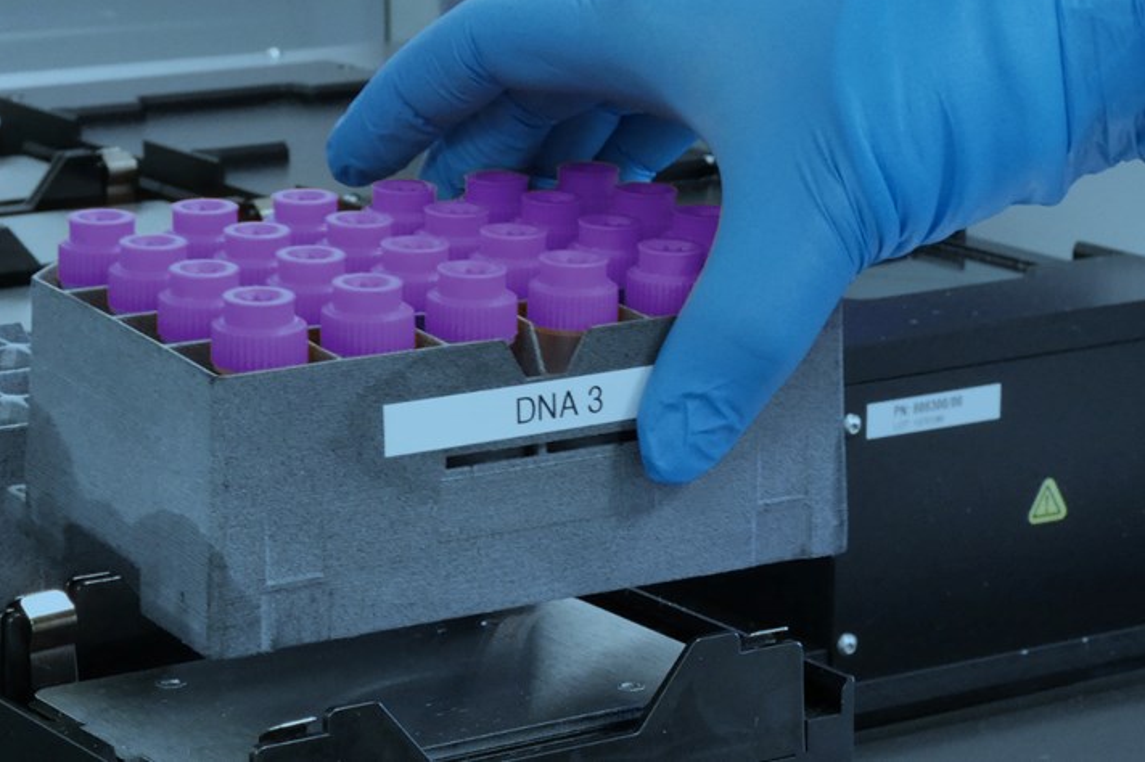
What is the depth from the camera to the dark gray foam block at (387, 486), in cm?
80.6
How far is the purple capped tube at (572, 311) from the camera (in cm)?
82.0
